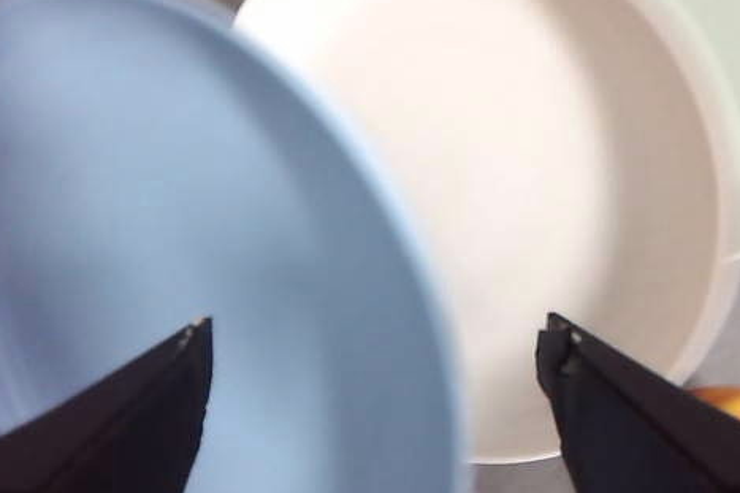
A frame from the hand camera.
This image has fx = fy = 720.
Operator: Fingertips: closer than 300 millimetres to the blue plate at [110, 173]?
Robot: yes
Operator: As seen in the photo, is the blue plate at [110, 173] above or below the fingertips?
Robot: above
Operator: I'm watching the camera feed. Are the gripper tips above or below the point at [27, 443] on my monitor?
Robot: above
